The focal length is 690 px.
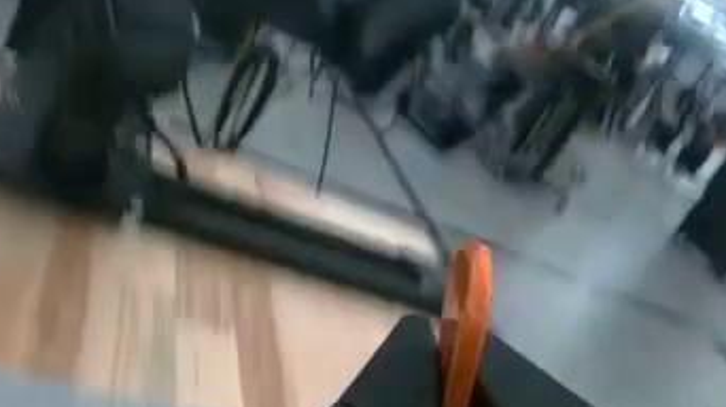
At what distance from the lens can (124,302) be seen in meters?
0.461

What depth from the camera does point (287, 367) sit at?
0.476 m

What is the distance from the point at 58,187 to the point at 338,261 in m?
0.239

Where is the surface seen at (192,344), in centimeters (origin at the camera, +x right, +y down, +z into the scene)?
(-11.3, 9.4, 45.5)

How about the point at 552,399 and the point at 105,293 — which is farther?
the point at 105,293

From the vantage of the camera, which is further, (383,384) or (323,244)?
(323,244)

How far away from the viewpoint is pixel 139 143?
520mm

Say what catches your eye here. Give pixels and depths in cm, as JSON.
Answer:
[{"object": "orange utensil", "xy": [468, 302], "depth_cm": 8.6}]

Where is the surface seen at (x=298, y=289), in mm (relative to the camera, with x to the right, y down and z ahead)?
(-53, 72, 572)

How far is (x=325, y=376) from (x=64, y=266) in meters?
0.194

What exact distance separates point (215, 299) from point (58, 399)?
156mm

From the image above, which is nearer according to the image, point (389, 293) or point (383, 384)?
point (383, 384)

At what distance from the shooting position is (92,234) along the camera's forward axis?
513 millimetres

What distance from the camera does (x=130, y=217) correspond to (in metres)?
0.537

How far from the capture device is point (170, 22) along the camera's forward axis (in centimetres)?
44.7

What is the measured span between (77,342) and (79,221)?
0.455 ft

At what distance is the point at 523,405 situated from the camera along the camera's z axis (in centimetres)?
7.3

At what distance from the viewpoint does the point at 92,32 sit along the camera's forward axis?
18.07 inches
